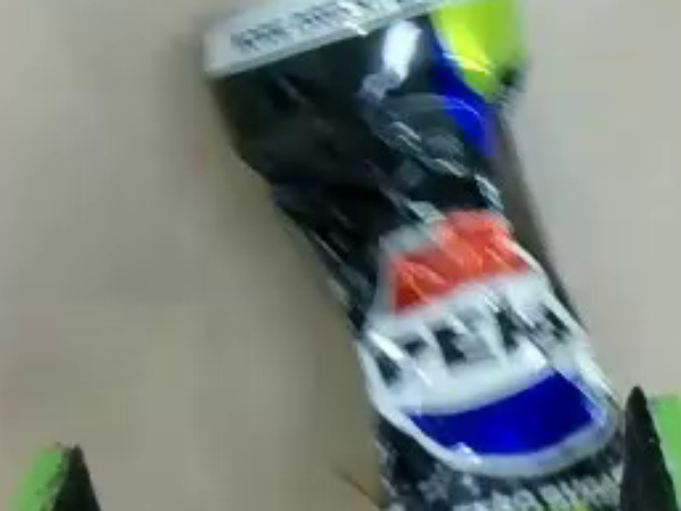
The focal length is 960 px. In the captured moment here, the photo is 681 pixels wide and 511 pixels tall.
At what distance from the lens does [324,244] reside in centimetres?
16.6

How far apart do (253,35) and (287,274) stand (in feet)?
0.181

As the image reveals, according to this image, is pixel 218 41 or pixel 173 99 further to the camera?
pixel 173 99

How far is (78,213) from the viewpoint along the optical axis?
0.190 meters

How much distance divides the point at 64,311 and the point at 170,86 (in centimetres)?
5.1

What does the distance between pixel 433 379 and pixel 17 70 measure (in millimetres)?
102

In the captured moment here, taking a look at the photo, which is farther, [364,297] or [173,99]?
[173,99]

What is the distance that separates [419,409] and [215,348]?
0.182 ft

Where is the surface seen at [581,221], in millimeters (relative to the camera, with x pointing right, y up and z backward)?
(52, 7, -201)

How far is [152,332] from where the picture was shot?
195 mm

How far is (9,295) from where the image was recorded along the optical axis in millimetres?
191

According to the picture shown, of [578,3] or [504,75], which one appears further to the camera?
[578,3]

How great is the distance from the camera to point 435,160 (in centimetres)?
15.9

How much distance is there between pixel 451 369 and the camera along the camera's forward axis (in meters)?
0.157

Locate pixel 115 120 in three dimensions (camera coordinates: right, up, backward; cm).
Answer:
(-4.5, 2.7, -18.7)

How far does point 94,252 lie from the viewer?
7.53 inches

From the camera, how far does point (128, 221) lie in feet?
0.627

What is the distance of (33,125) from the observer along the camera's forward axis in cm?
18.6

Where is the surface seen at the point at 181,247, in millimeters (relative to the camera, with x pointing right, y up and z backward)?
(-32, 1, -193)

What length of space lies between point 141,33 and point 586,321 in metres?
0.112
